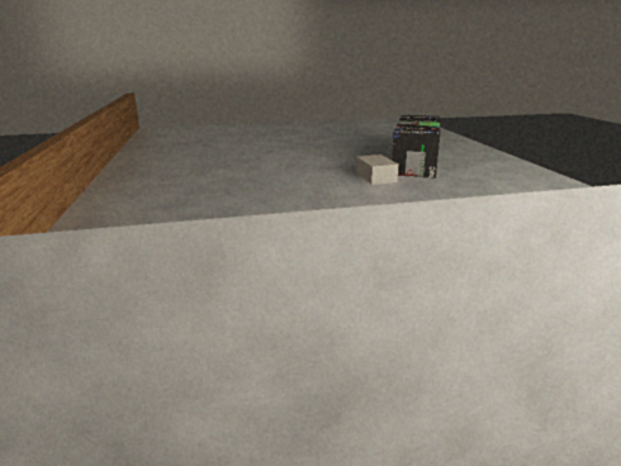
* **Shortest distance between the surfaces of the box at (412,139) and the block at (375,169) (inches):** 0.3
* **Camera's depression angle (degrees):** 25
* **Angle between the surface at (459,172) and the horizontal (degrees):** 0
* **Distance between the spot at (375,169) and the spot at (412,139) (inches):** 3.8
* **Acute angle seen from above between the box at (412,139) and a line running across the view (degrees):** 75
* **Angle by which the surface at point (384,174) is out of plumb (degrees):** 0
